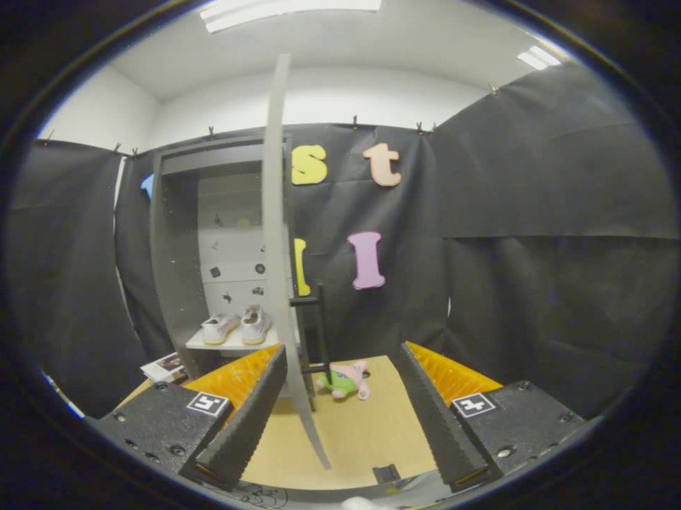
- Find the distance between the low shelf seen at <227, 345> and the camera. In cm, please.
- ~56.7 centimeters
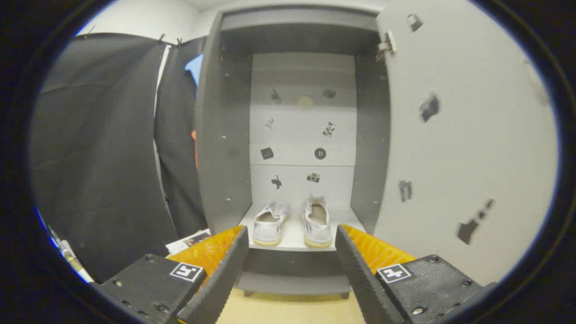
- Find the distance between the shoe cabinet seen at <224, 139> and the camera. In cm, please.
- ~41.4 centimeters
